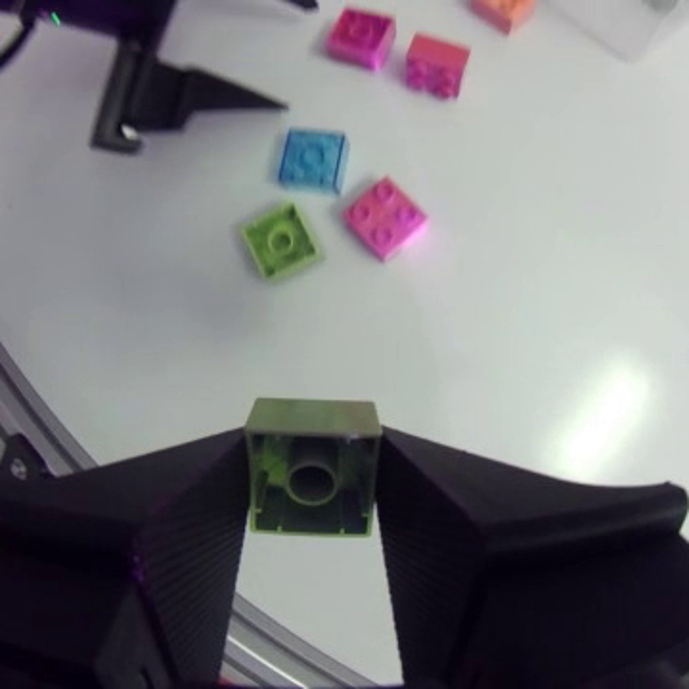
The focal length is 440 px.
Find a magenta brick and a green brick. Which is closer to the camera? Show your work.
Magenta brick: at (383, 217), depth ~ 20.9 cm
Green brick: at (311, 437), depth ~ 9.6 cm
Comparison: 9.6 < 20.9
Closer to the camera: green brick
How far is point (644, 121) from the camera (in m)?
0.195
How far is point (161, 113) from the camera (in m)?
0.166
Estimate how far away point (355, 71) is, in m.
0.232
